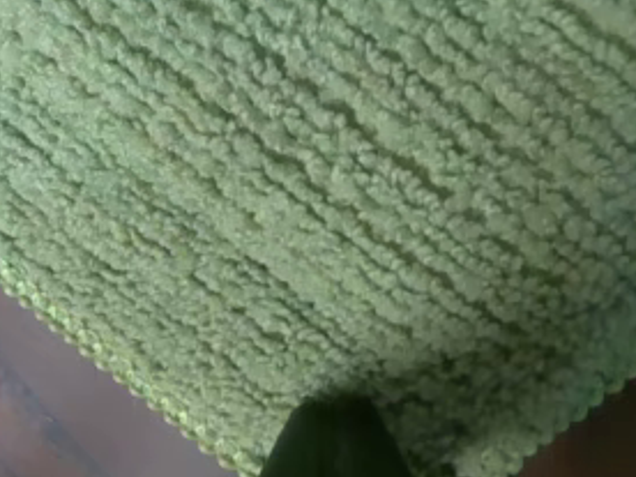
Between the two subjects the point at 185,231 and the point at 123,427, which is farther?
the point at 123,427

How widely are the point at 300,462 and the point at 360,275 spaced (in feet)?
0.069

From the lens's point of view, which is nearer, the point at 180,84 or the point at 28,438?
the point at 180,84

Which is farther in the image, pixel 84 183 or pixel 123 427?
pixel 123 427

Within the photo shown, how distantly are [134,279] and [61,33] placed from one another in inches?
1.23

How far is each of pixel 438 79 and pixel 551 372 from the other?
0.035 m

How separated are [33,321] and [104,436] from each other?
0.021m

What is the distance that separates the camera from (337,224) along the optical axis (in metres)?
0.084

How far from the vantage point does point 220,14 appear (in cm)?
7.7

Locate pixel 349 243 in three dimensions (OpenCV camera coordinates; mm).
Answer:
(4, 0, 84)

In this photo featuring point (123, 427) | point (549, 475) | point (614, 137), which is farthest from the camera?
point (123, 427)

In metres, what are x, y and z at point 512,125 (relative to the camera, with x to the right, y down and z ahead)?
(0.019, -0.011, 0.073)

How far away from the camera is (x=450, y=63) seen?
7.2cm

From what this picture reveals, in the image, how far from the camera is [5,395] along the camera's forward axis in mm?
118

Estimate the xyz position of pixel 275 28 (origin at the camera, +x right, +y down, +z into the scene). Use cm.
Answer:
(-0.4, -2.2, 7.6)

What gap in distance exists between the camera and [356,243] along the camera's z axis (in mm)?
84

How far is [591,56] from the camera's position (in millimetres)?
68

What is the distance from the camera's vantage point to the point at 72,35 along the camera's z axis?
83 mm

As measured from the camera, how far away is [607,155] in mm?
72

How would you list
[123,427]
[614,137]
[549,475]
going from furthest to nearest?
[123,427] → [549,475] → [614,137]

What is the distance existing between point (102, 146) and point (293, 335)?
0.032 meters

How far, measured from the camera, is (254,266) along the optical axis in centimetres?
8.9
